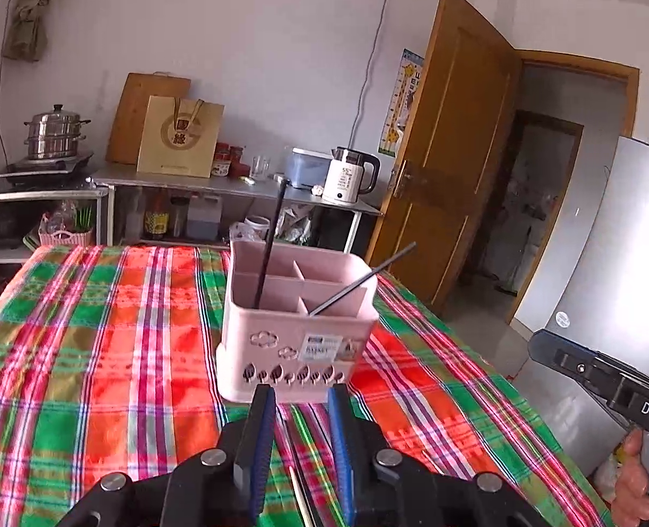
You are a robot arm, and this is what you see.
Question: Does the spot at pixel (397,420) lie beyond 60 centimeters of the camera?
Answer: No

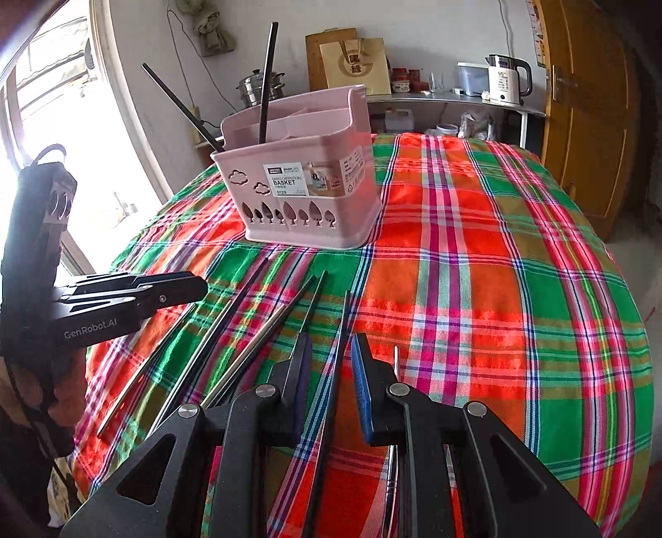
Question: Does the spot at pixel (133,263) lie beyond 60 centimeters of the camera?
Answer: No

